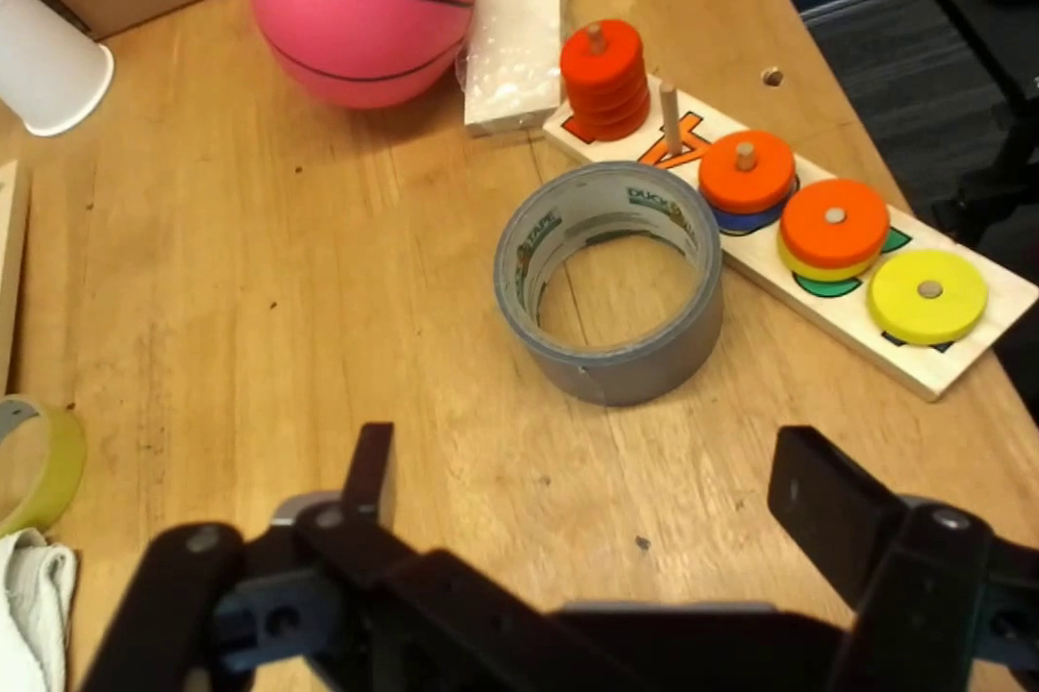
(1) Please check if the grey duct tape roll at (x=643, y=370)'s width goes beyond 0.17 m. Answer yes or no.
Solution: no
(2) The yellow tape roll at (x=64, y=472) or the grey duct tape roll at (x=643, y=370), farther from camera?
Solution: the yellow tape roll
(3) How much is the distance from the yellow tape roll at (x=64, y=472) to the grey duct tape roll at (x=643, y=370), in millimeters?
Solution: approximately 317 mm
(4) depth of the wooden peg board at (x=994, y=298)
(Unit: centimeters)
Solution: approximately 25.5 cm
